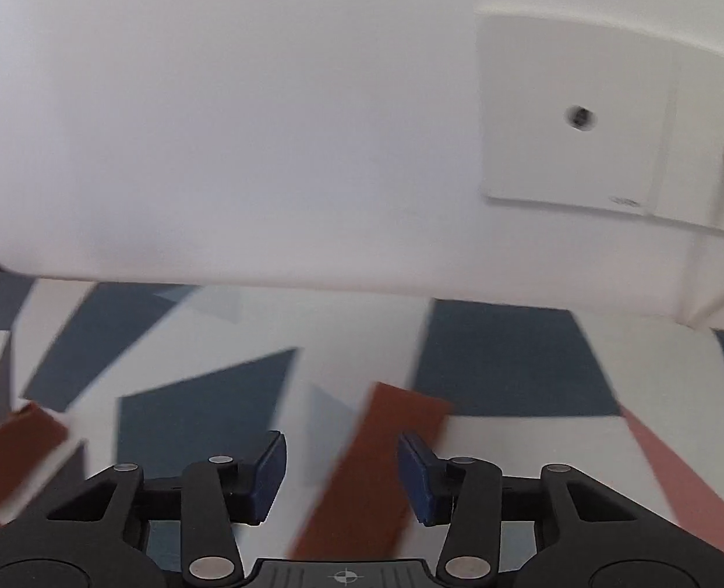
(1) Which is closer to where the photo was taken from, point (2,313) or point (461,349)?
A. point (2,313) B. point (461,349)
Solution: B.
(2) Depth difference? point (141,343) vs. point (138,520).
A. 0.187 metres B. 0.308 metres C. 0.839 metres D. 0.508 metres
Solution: A.
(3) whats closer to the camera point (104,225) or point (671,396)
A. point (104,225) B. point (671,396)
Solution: B.
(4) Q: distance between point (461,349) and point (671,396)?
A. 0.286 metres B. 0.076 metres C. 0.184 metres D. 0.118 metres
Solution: D.
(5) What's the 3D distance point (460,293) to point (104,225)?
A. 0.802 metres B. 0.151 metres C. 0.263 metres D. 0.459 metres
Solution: C.
